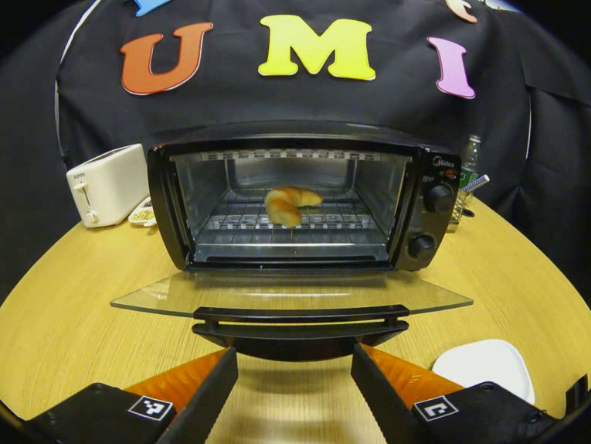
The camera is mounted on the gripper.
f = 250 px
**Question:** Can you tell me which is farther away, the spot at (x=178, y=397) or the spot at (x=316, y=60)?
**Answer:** the spot at (x=316, y=60)

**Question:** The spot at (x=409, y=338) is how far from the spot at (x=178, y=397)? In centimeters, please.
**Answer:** approx. 21.2 cm

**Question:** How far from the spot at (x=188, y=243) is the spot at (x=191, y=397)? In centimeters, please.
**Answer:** approx. 22.1 cm

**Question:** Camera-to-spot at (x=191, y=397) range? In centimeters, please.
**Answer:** approx. 7.2 cm

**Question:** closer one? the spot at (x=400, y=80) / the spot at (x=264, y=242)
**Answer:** the spot at (x=264, y=242)

